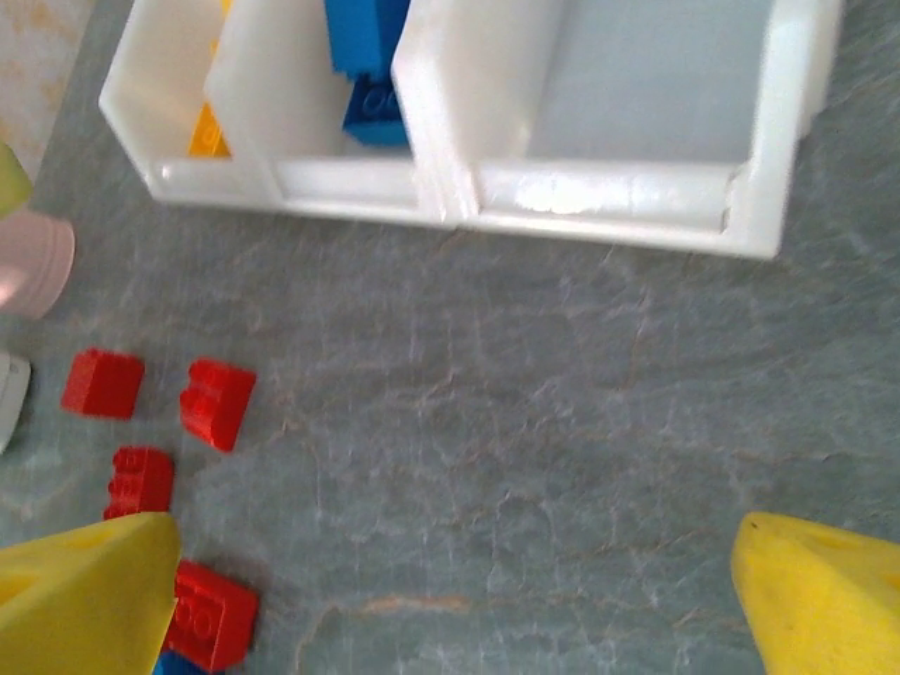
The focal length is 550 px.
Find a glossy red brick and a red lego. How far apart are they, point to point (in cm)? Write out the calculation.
Glossy red brick: pixel (142, 481), depth ≈ 31.9 cm
Red lego: pixel (217, 394), depth ≈ 30.1 cm
Difference in the image plane ≈ 7.4 cm
Depth difference = 31.9 − 30.1 = 1.8 cm
Total distance = √(difference in the image plane² + depth difference²) = √(7.4² + 1.8²) = 7.6 cm
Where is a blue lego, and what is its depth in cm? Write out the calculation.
Location: (373, 120)
Opposite edges: (375, 80), (375, 145)
Size in pixels = 145 − 80 = 65 px
True size ≈ 3.2 cm
Depth = focal length × true size / size in pixels = 550 × 3.2 / 65 = 27.1 cm
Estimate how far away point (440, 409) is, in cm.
24.9
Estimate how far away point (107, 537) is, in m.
0.08
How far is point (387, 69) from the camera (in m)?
0.28
